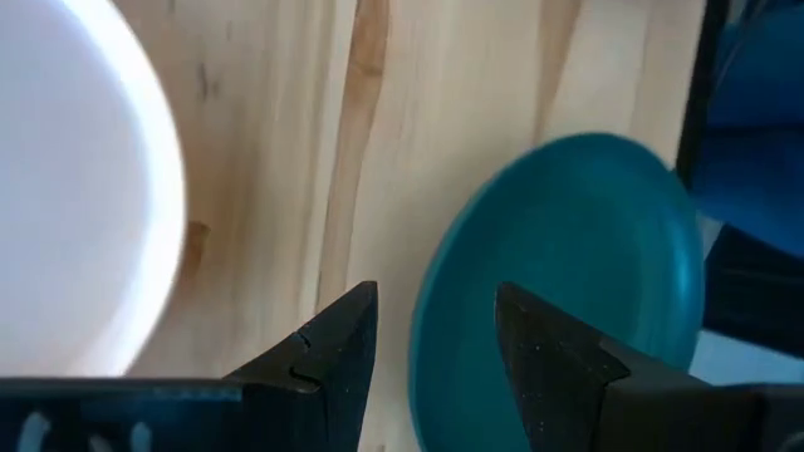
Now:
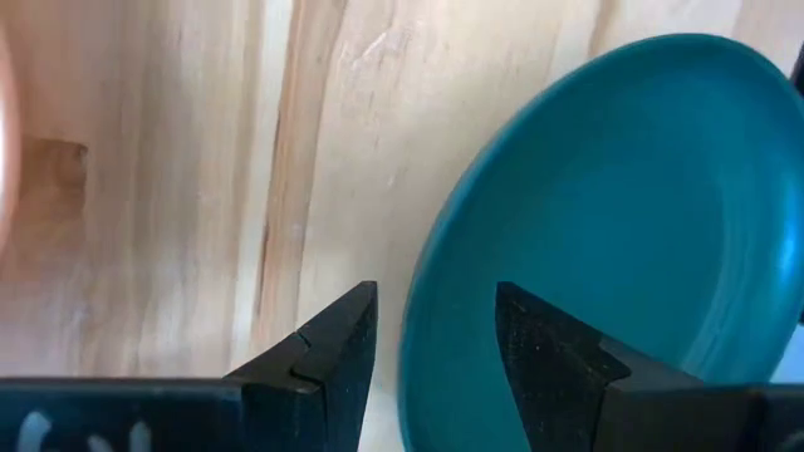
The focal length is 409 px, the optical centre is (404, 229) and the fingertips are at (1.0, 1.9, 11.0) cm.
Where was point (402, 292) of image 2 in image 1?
[409, 314]
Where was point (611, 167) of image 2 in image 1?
[560, 221]
